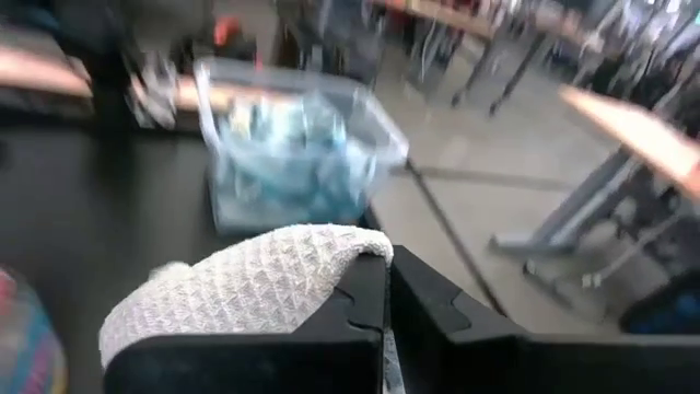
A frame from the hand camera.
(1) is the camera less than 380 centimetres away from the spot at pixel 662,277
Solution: yes
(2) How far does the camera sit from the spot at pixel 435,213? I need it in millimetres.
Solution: Roughly 2130 millimetres from the viewpoint.
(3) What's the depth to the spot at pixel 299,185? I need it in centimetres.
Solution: It's about 44.6 centimetres away.
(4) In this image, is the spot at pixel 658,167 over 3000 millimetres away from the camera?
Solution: no
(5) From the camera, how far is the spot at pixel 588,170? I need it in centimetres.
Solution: The spot at pixel 588,170 sits about 353.9 centimetres away.
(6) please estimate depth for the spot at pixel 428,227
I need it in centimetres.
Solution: It's 200.8 centimetres away.
